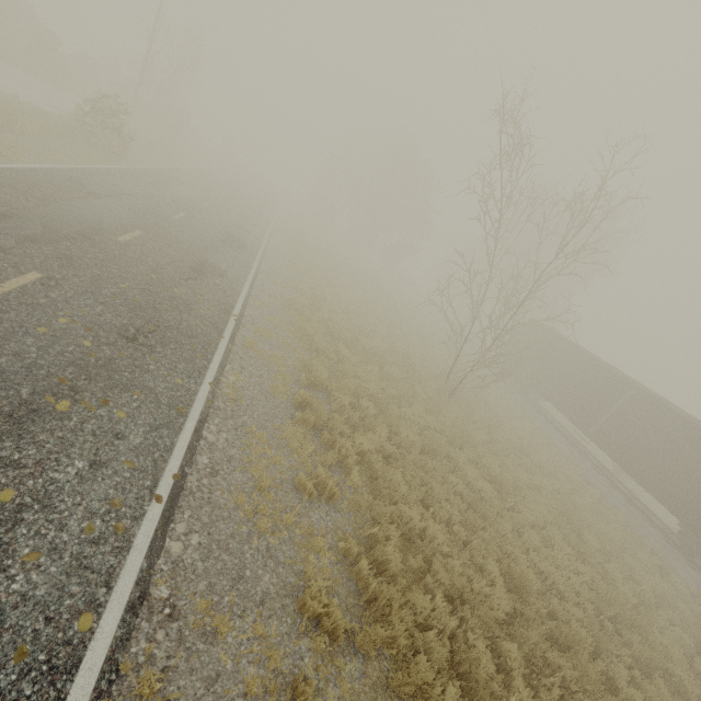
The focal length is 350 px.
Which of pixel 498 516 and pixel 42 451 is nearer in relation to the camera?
pixel 42 451

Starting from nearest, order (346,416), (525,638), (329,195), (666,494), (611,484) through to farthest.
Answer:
(525,638) → (346,416) → (666,494) → (611,484) → (329,195)

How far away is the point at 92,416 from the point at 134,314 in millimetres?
3147

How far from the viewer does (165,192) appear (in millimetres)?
16906

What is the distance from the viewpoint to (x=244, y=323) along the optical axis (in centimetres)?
1063

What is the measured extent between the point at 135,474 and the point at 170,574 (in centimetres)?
136

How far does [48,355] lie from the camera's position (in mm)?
5363

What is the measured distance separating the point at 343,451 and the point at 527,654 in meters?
4.83

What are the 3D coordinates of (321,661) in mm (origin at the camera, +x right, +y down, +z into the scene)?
(-356, 3814, 4305)

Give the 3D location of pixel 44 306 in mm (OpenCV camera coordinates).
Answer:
(-5370, -778, 6148)

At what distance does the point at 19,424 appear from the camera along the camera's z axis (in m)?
4.31

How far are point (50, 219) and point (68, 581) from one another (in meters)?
8.94

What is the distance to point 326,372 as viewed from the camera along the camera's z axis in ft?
33.5

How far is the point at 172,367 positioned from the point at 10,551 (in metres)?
3.86

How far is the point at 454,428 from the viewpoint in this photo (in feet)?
42.1

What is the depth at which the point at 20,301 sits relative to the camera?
591 centimetres

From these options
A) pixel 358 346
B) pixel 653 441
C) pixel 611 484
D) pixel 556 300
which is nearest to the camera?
pixel 358 346

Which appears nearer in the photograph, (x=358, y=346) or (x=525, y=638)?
(x=525, y=638)

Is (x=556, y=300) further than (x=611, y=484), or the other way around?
(x=556, y=300)

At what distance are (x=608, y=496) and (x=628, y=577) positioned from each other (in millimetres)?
6635

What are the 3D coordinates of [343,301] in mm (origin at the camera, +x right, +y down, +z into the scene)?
(-400, -2740, 19703)

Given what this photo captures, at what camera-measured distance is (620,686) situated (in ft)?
21.3

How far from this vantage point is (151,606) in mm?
3777
